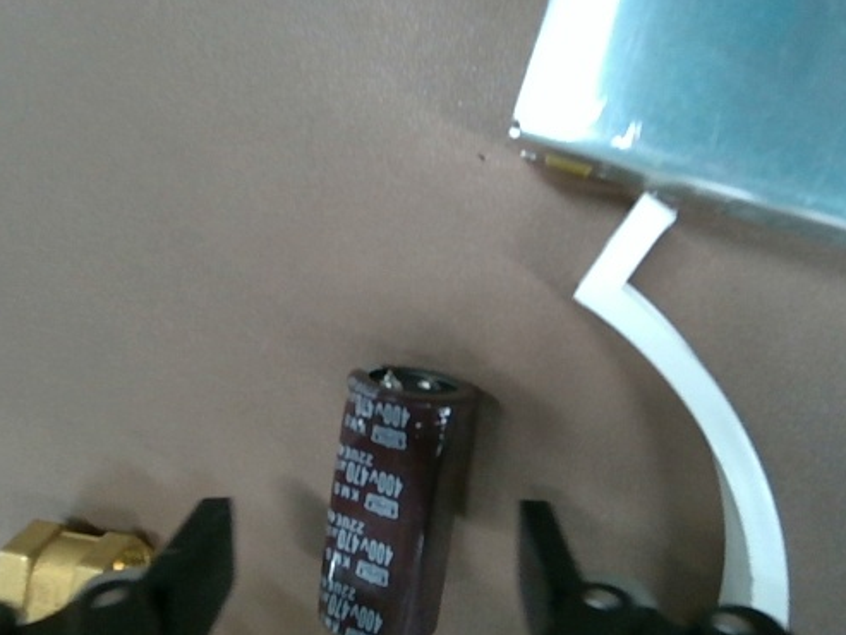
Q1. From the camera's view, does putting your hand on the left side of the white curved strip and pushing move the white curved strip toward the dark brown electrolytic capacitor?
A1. no

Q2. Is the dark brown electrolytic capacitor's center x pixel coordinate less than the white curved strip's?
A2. yes

